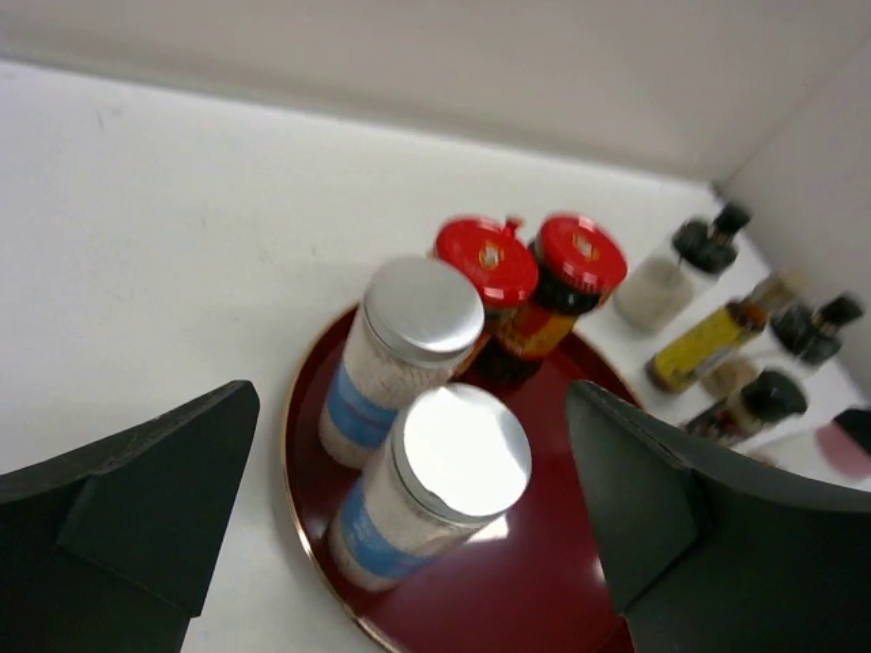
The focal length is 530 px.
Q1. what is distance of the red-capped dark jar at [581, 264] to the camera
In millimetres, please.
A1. About 340 millimeters.

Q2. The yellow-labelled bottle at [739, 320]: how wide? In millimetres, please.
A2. Around 35 millimeters, I'd say.

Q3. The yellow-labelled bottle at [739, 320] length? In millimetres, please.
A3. around 151 millimeters

